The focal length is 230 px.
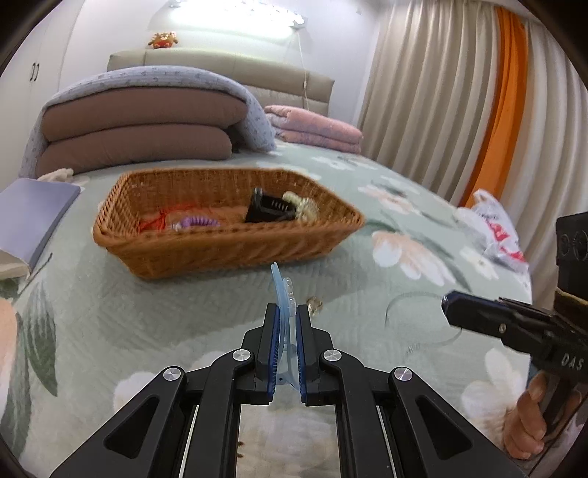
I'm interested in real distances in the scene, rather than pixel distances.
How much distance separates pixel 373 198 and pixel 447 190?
1.332 meters

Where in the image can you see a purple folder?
(33, 209)

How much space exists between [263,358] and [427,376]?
0.180 m

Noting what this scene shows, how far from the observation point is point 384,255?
0.325 m

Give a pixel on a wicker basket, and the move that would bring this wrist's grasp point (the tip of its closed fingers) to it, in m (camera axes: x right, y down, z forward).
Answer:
[228, 244], offset (-0.048, -0.041, 0.044)

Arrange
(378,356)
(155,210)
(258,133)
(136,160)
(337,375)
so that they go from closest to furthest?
(337,375) → (378,356) → (155,210) → (136,160) → (258,133)

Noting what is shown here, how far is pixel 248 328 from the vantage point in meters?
0.178

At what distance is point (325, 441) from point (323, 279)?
17.1cm

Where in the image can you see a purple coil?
[194,222]

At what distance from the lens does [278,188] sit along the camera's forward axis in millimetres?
366

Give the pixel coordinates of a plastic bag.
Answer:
(493, 224)

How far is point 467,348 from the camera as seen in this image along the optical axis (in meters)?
0.193

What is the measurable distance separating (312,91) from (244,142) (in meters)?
1.385

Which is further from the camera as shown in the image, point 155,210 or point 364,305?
point 155,210

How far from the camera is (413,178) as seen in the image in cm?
164.1

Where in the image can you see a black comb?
[268, 209]

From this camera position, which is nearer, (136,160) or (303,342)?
(303,342)

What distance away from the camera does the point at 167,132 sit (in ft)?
1.583

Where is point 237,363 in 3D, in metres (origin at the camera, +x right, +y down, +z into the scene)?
(-0.019, 0.040, 0.074)

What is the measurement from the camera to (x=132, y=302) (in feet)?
0.540

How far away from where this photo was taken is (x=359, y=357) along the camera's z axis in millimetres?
173

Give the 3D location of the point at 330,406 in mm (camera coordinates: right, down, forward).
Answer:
(30, 111, 134)

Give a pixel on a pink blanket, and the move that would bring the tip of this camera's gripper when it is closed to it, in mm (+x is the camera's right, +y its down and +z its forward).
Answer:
(315, 128), offset (160, -781, 1099)
